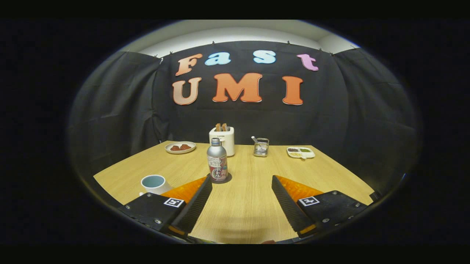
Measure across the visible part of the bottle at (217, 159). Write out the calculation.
Physical size ≈ 6.2 cm
Opposite edges: (207, 160), (226, 159)
Size in the image = √((226 − 207)² + (160 − 159)²) = 19 px
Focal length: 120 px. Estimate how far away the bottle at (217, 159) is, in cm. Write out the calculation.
Distance = focal length × physical size / size in the image = 120 × 6.2 / 19 = 39.2 cm
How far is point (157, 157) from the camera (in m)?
0.562
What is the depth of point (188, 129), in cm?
95.9
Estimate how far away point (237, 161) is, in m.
0.563
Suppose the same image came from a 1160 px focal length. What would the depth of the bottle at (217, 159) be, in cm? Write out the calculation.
Distance = focal length × physical size / size in the image = 1160 × 6.2 / 19 = 378.5 cm
